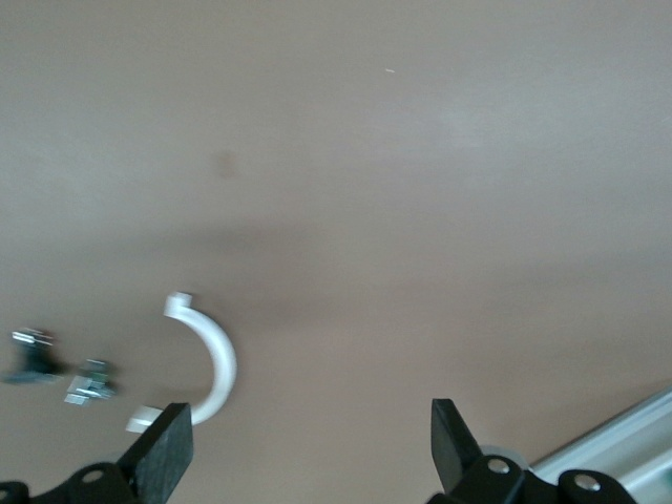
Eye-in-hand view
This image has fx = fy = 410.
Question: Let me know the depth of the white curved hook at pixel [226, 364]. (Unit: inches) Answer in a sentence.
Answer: Along the camera's viewing axis, the white curved hook at pixel [226, 364] is 20.3 in out.

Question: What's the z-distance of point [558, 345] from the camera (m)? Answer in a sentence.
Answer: Point [558, 345] is at a depth of 0.519 m.

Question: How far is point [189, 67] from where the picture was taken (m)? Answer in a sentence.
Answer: The distance between the lens and point [189, 67] is 0.452 m.

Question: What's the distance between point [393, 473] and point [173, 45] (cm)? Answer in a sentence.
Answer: The distance separating point [393, 473] and point [173, 45] is roughly 60.1 cm.

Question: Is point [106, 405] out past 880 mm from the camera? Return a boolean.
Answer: False

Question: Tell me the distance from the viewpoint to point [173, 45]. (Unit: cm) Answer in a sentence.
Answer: The z-distance from the camera to point [173, 45] is 44.7 cm.

